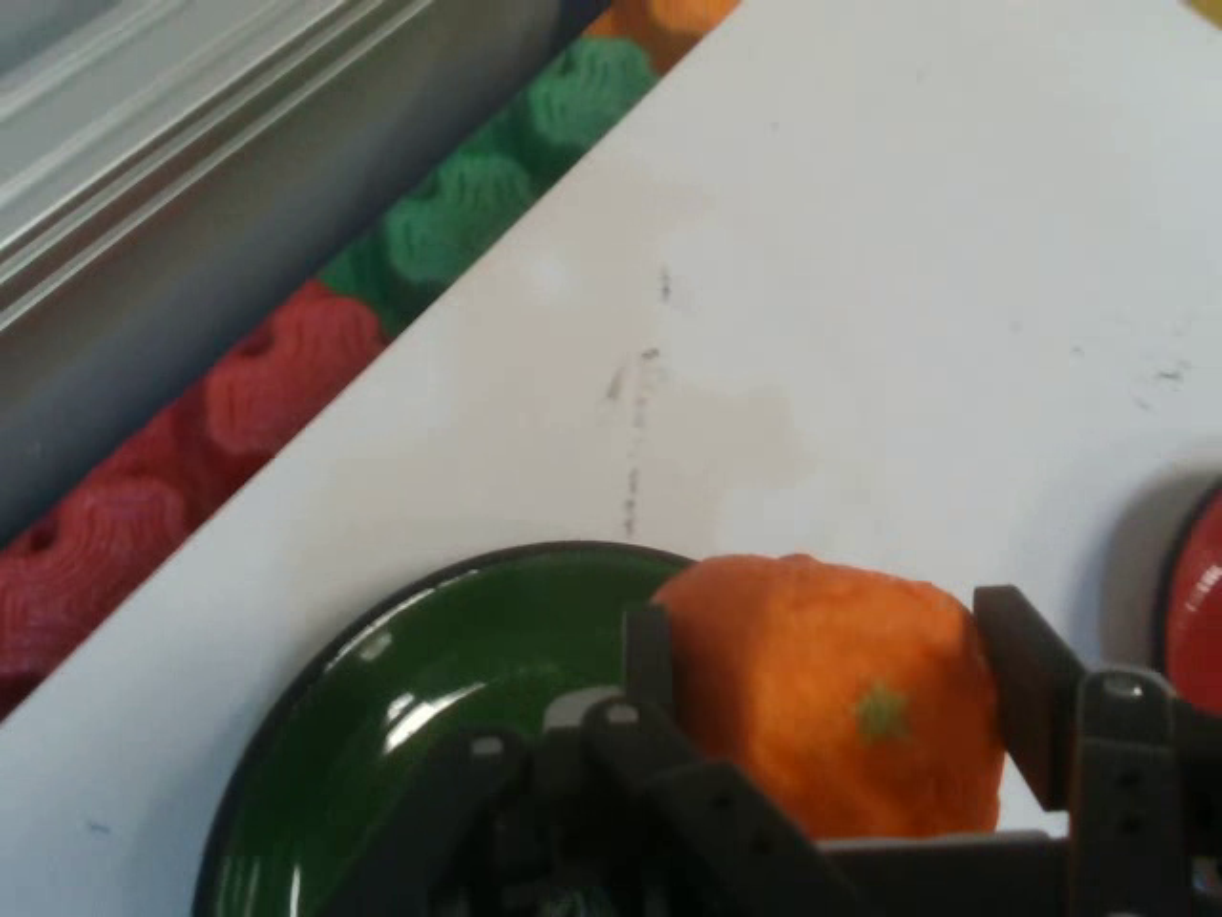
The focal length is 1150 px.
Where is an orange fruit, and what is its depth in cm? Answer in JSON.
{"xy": [837, 679], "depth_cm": 15.8}
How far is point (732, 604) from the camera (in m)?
0.169
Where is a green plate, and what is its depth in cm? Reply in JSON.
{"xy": [510, 629], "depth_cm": 37.5}
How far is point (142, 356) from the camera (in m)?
0.629
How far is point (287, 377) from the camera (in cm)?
64.3
